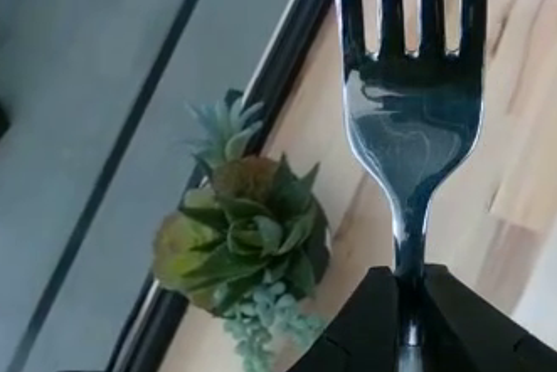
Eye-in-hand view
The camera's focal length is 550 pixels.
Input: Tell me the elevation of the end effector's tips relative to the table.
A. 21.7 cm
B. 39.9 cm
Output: A
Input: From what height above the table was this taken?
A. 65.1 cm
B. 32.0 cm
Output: B
